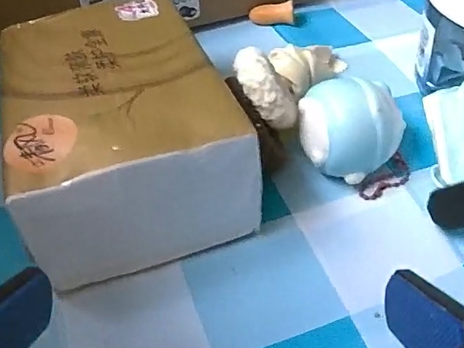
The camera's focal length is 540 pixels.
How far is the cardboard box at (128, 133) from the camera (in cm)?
20.3
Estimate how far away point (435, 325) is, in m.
0.108
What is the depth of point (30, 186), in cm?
18.1
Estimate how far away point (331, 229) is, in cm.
23.5
